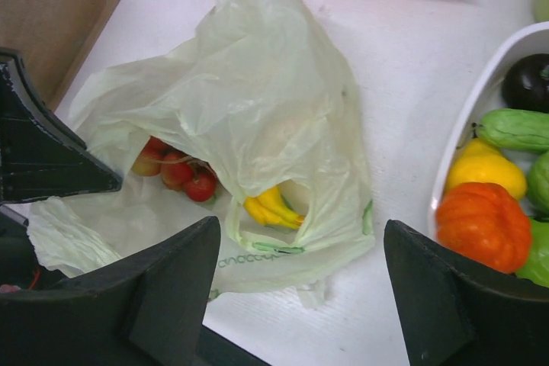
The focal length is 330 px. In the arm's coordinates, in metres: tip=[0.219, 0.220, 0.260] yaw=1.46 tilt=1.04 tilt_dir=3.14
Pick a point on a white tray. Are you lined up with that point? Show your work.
White tray: pixel (539, 38)
Where the gripper would land if lowered straight down: (338, 229)
Error right in the picture ≈ 0.206 m
Error up in the picture ≈ 0.187 m
Picture right, in the arm's axes = (cos(yaw), sin(yaw)) = (cos(1.46), sin(1.46)) = (0.111, 0.994)
Picture up, in the arm's axes = (-sin(yaw), cos(yaw)) = (-0.994, 0.111)
Move = error right · picture right + error up · picture up = 0.206 · (0.111, 0.994) + 0.187 · (-0.994, 0.111) = (-0.163, 0.226) m
New position = tip + move = (0.219, 0.220) + (-0.163, 0.226) = (0.056, 0.446) m
Length of the move = √((-0.163)² + 0.226²) = 0.279 m
Lined up (within 0.02 m)? 0.279 ≥ 0.02, so no
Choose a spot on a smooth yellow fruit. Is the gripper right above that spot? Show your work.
Smooth yellow fruit: pixel (481, 165)
Where the gripper would land if lowered straight down: (338, 229)
Error right in the picture ≈ 0.142 m
Error up in the picture ≈ 0.060 m
Picture right, in the arm's axes = (cos(yaw), sin(yaw)) = (cos(1.46), sin(1.46)) = (0.111, 0.994)
Picture up, in the arm's axes = (-sin(yaw), cos(yaw)) = (-0.994, 0.111)
Move = error right · picture right + error up · picture up = 0.142 · (0.111, 0.994) + 0.060 · (-0.994, 0.111) = (-0.044, 0.148) m
New position = tip + move = (0.219, 0.220) + (-0.044, 0.148) = (0.175, 0.368) m
Length of the move = √((-0.044)² + 0.148²) = 0.154 m
Lined up (within 0.02 m)? 0.154 ≥ 0.02, so no
